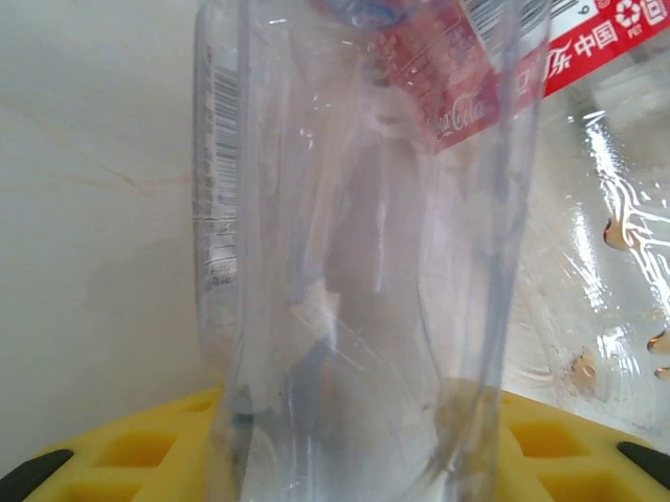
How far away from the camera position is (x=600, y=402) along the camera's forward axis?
149 millimetres

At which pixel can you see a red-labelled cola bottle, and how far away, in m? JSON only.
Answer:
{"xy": [607, 261], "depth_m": 0.156}

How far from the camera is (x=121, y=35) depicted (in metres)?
0.099

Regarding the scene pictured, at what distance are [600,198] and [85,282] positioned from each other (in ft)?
0.568

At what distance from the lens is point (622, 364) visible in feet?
0.507

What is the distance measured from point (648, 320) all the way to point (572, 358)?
44 millimetres

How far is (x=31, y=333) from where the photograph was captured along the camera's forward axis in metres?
0.088

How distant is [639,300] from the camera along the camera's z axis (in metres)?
0.161

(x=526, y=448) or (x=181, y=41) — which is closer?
(x=526, y=448)

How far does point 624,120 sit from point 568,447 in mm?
154

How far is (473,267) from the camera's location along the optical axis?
138 millimetres

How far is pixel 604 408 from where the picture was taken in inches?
5.89

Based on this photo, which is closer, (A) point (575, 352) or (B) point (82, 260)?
(B) point (82, 260)

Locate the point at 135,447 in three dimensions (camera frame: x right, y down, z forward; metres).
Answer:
(-0.032, 0.031, 0.064)

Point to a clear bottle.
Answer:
[356,261]

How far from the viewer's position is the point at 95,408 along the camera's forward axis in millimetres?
92

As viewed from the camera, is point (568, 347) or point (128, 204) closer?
point (128, 204)

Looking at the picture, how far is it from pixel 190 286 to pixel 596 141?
156mm

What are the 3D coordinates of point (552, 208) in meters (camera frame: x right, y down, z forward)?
(0.078, -0.015, 0.148)
